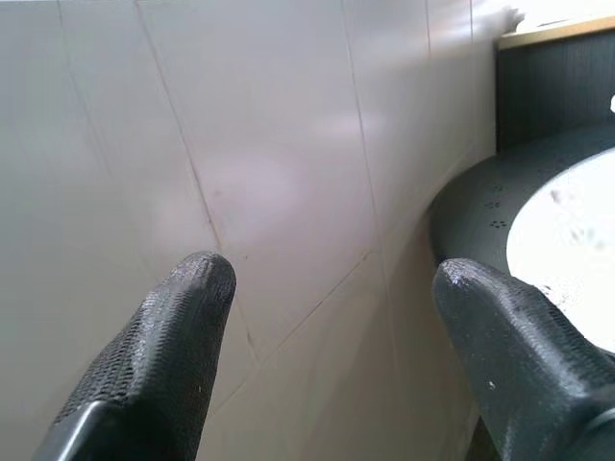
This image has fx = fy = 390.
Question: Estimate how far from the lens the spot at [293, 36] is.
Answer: about 284 millimeters

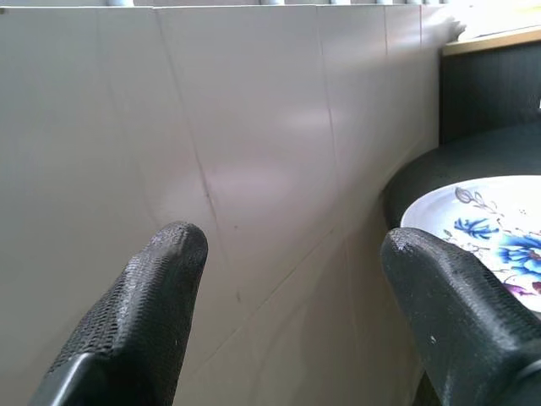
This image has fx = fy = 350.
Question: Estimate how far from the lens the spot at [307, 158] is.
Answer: about 352 millimeters

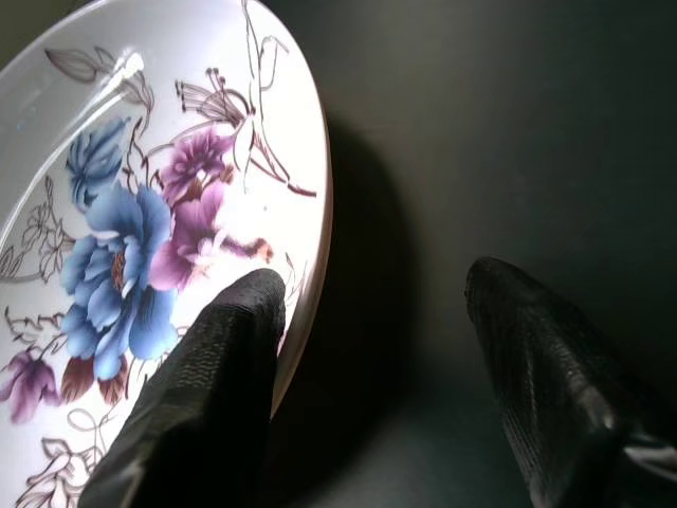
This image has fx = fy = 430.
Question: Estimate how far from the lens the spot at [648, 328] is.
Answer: about 96 millimeters

